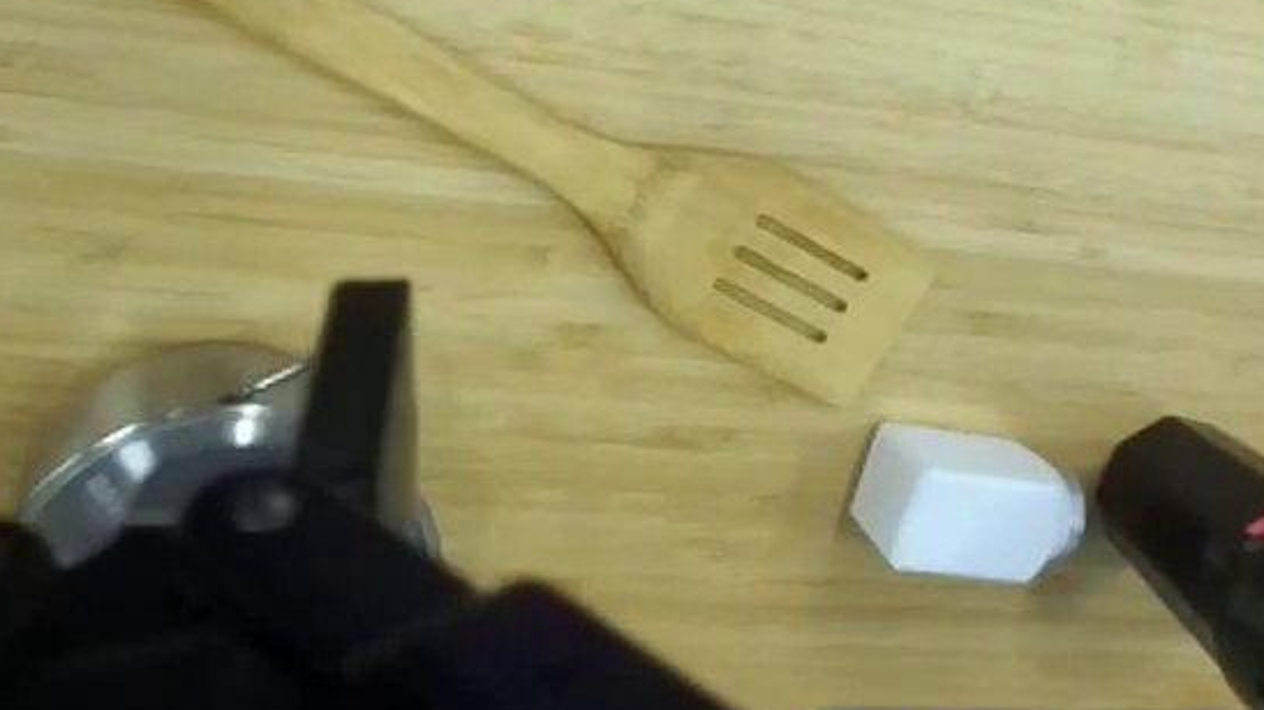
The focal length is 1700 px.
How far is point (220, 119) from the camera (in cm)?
46.3
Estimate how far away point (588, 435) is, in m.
0.53
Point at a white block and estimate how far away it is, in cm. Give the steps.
Pixel: (964, 505)
Endpoints: (856, 489), (1082, 525)
Span in the image = √((1082 - 856)² + (525 - 489)²) = 229 px
Real span ≈ 7.4 cm
Distance = focal length × real span / span in the image = 1700 × 7.4 / 229 = 54.9 cm
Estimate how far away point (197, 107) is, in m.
0.46
